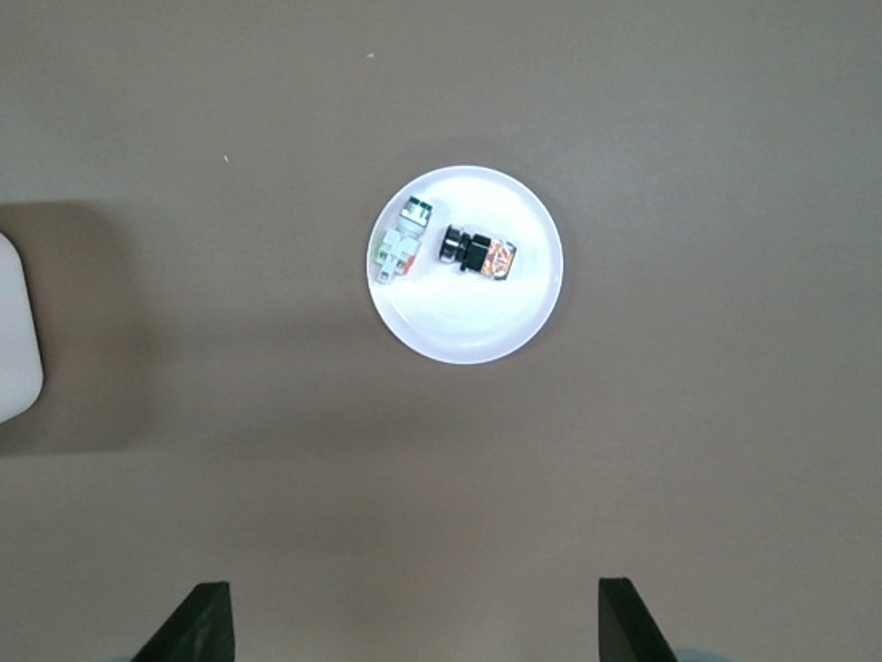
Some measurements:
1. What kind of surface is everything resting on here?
Everything rests on a plain, smooth, grey-brown surface.
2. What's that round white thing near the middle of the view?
A white plate or shallow dish
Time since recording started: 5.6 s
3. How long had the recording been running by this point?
The recording had been running for 5.6 seconds.
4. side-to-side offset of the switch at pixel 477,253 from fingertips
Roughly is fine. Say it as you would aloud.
three centimetres right
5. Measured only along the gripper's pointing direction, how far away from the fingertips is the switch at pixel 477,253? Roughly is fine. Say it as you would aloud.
forty-three centimetres
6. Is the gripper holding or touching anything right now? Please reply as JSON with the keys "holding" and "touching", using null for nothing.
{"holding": null, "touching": null}
